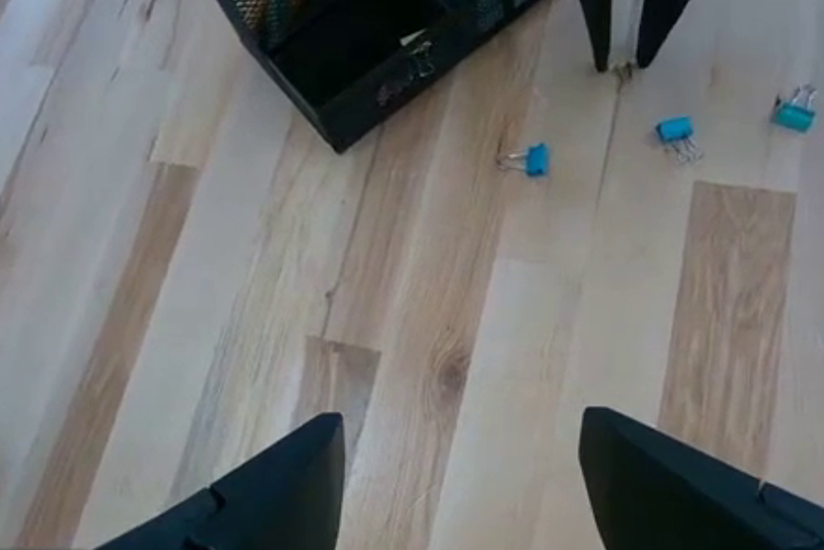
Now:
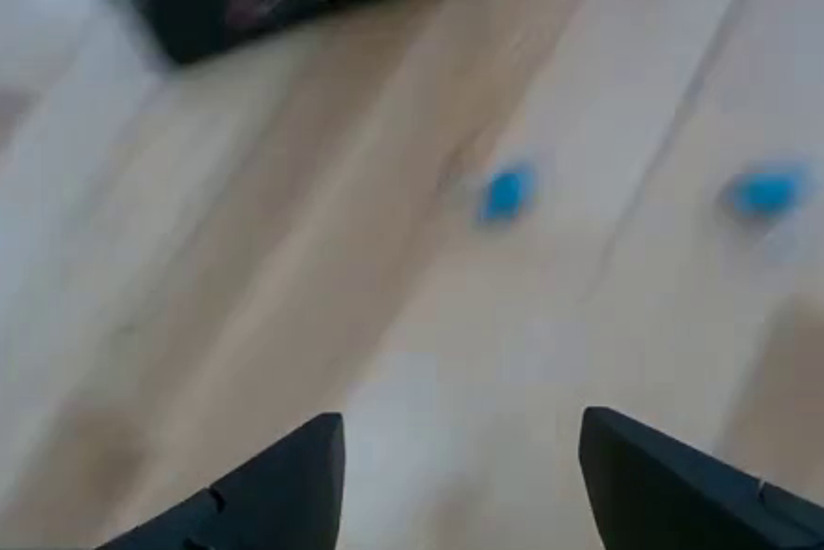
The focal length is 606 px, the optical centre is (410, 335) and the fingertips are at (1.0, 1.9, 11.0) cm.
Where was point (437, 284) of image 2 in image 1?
[512, 217]
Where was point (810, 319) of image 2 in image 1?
[706, 189]
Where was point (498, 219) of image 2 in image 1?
[535, 174]
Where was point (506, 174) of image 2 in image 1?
[533, 147]
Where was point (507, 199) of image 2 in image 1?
[537, 165]
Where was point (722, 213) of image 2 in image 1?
[652, 149]
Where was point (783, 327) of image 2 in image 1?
[695, 196]
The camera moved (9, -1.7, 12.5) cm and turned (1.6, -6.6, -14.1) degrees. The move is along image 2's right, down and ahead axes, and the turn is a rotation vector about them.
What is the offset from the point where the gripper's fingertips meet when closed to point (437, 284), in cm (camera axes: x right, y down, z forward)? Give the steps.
Same point in image 1: (512, 217)
Lens distortion: small
Without the rotation = (512, 217) rotated by (-1.6, 6.6, 14.1) degrees = (609, 269)
Disparity in x = 609 − 437 = 172 px
Pixels from centre = 609 − 410 = 199 px
Depth = (focal length × move right − pixels from centre × move ahead) / disparity = (606 × 9 − 199 × 12.5) / 172 = (5454 − 2487.5) / 172 = 2966.5 / 172 = 17.2 cm
Right of the camera = (x − centre x) × depth / focal length = (437 − 410) × 17.2 / 606 = 0.8 cm
Down from the camera = (y − centre y) × depth / focal length = (284 − 335) × 17.2 / 606 = -1.4 cm
Offset = (right, down, depth) − fingertips = (0.8, -1.4, 17.2) − (1.0, 1.9, 11.0) = (-0.2, -3.3, 6.2) cm
Would closing now pinch that exact spot? no
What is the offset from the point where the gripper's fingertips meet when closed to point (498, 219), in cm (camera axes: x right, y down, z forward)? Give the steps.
Same point in image 1: (535, 174)
Lens distortion: small
Without the rotation = (535, 174) rotated by (-1.6, 6.6, 14.1) degrees = (643, 231)
Disparity in x = 643 − 498 = 145 px
Pixels from centre = 643 − 410 = 233 px
Depth = (focal length × move right − pixels from centre × move ahead) / disparity = (606 × 9 − 233 × 12.5) / 145 = (5454 − 2912.5) / 145 = 2541.5 / 145 = 17.5 cm
Right of the camera = (x − centre x) × depth / focal length = (498 − 410) × 17.5 / 606 = 2.5 cm
Down from the camera = (y − centre y) × depth / focal length = (219 − 335) × 17.5 / 606 = -3.3 cm
Offset = (right, down, depth) − fingertips = (2.5, -3.3, 17.5) − (1.0, 1.9, 11.0) = (1.5, -5.2, 6.5) cm
Would closing now pinch that exact spot? no
